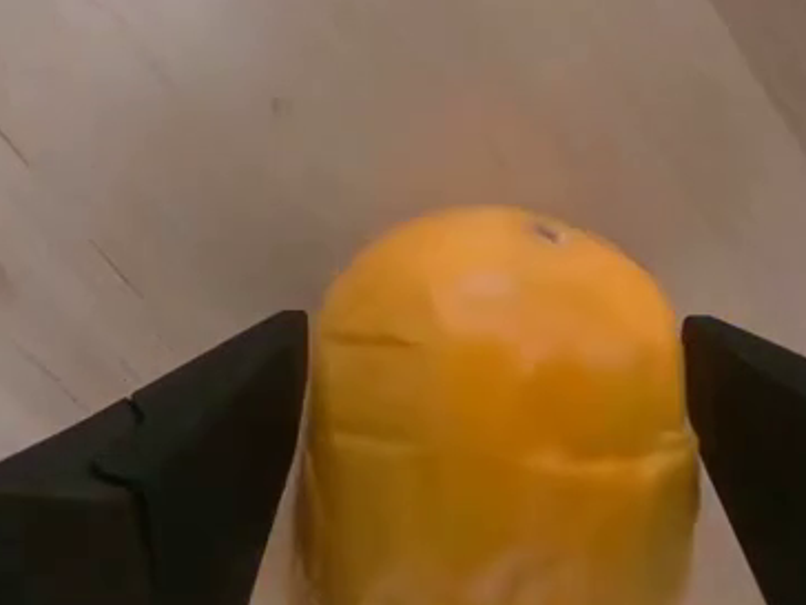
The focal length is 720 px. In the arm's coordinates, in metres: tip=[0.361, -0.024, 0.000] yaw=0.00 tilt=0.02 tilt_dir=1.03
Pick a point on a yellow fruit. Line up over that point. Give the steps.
Yellow fruit: at (497, 493)
Where the gripper would land: (509, 339)
Offset right in the image ≈ -0.004 m
Offset up in the image ≈ -0.009 m
Image right, in the arm's axes = (cos(yaw), sin(yaw)) = (cos(0.00), sin(0.00)) = (1.000, 0.000)
Image up, in the arm's axes = (-sin(yaw), cos(yaw)) = (0.000, 1.000)
Move = offset right · image right + offset up · image up = -0.004 · (1.000, 0.000) + (-0.009) · (0.000, 1.000) = (-0.004, -0.009) m
Goal = tip + move = (0.361, -0.024) + (-0.004, -0.009) = (0.357, -0.033) m
Length of the move = √((-0.004)² + (-0.009)²) = 0.010 m
Lined up to begin with (within 0.02 m)? 0.010 < 0.02, so yes
